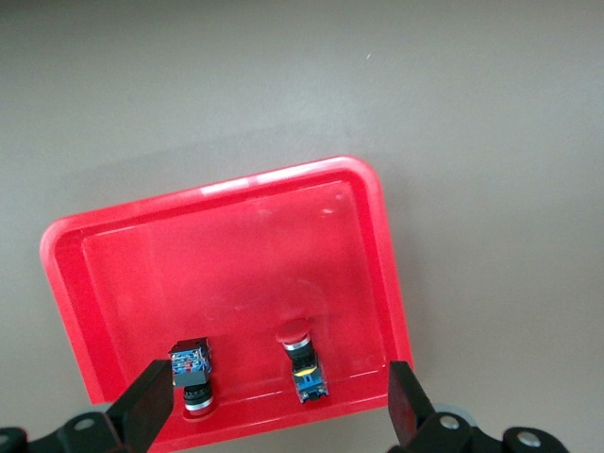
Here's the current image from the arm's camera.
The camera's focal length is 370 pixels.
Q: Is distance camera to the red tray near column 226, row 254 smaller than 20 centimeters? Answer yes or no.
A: no
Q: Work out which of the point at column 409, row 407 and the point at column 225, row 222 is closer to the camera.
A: The point at column 409, row 407, I think.
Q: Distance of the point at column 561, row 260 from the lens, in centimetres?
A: The depth is 39.2 centimeters.
